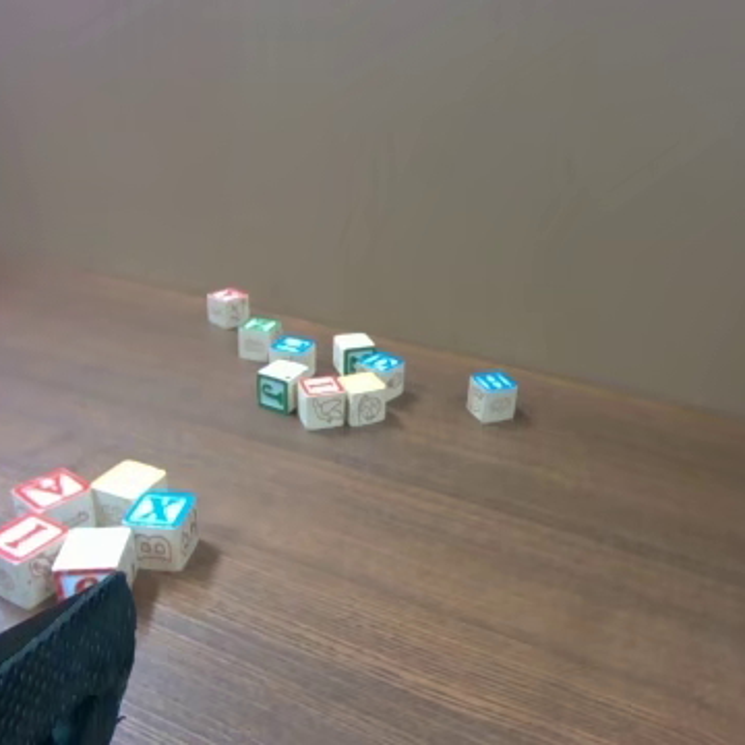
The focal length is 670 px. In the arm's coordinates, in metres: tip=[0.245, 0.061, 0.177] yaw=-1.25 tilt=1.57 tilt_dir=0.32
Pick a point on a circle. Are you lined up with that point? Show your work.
Circle: pixel (92, 530)
Where the gripper would land if lowered vertically: below the image
Gap right in the image ≈ -0.168 m
Gap up in the image ≈ 0.198 m
Image right, in the arm's axes = (cos(yaw), sin(yaw)) = (cos(-1.25), sin(-1.25)) = (0.315, -0.949)
Image up, in the arm's axes = (-sin(yaw), cos(yaw)) = (0.949, 0.315)
Move = gap right × image right + gap up × image up = -0.168 × (0.315, -0.949) + 0.198 × (0.949, 0.315) = (0.135, 0.222) m
New position = tip + move = (0.245, 0.061) + (0.135, 0.222) = (0.380, 0.283) m
Length of the move = √(0.135² + 0.222²) = 0.260 m
Lined up (within 0.02 m)? 0.260 ≥ 0.02, so no
